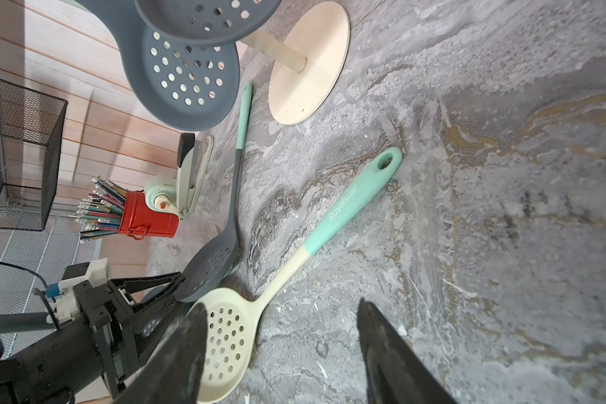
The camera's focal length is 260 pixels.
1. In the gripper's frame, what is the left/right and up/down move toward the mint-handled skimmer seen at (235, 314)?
61 millimetres to the left, 189 millimetres down
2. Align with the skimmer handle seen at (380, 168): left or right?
right
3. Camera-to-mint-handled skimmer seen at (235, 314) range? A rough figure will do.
roughly 304 millimetres
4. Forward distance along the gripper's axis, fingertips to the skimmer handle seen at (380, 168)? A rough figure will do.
roughly 113 millimetres
